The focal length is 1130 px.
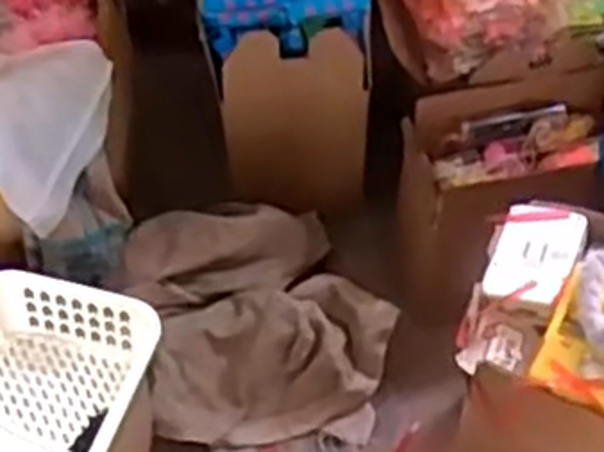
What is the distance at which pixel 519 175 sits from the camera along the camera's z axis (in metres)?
0.937

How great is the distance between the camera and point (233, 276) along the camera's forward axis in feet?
3.247

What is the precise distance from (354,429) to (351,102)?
0.294 metres

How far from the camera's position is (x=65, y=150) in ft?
2.745

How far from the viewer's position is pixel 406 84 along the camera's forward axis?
101.5 cm

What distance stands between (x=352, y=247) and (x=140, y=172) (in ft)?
0.871

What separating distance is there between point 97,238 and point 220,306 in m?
0.141

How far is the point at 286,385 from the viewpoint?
95.1cm

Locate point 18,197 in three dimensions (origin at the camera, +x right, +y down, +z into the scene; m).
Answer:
(-0.195, -0.019, 0.800)

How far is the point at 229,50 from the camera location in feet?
3.230

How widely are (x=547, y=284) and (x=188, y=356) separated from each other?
32.7cm

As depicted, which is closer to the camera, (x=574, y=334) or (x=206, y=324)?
(x=574, y=334)

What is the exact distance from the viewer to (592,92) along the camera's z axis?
1020mm

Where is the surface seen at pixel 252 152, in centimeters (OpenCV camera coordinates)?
(-4.4, -6.6, 104.5)

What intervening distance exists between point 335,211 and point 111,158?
0.935ft

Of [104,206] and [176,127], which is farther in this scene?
[176,127]

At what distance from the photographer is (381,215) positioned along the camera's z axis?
111.0 cm

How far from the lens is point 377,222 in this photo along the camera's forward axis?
1.112 metres

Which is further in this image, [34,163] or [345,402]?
[345,402]

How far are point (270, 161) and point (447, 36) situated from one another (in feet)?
0.675

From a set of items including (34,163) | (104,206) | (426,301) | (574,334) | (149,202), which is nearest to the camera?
(574,334)

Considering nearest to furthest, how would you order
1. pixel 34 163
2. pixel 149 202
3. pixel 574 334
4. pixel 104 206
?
pixel 574 334 → pixel 34 163 → pixel 104 206 → pixel 149 202

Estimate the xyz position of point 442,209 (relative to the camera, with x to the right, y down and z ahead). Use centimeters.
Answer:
(11.6, -1.3, 93.9)
